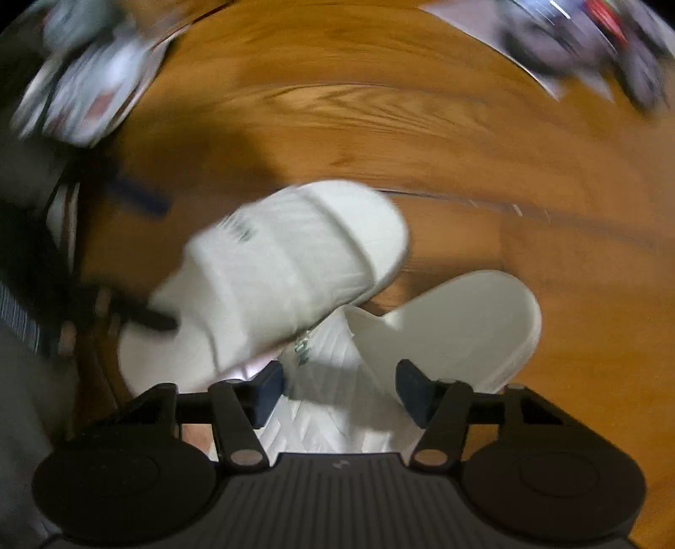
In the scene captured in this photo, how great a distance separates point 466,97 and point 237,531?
0.398m

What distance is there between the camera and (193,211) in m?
0.275

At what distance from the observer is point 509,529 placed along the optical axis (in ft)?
0.109

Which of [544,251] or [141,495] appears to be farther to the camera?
[544,251]

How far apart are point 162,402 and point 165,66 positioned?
1.547 feet

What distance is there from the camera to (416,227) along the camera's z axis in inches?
10.44

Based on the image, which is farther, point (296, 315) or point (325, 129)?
point (325, 129)

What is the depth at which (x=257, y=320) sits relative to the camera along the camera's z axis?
195mm

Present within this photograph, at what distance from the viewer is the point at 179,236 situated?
27.1cm

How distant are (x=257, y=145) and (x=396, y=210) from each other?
15.5cm

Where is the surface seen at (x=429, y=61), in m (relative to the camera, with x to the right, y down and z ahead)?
(0.112, -0.284, 0.299)

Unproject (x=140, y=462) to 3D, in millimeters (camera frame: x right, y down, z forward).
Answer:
(-39, 33, 47)

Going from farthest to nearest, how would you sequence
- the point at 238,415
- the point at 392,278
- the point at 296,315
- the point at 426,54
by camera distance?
the point at 426,54, the point at 392,278, the point at 296,315, the point at 238,415

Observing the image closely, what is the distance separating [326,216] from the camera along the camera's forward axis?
220 millimetres

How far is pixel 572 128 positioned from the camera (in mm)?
284

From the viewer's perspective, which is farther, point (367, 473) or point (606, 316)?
point (606, 316)

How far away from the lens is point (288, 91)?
0.295 metres

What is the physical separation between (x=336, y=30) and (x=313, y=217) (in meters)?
0.311

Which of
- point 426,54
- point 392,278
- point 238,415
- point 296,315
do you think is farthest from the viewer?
point 426,54

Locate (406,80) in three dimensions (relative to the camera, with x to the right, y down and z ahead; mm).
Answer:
(78, -242, 294)

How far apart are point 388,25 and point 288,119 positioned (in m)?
0.225

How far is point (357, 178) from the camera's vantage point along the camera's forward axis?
274 millimetres

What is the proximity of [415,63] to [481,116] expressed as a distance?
10.5cm
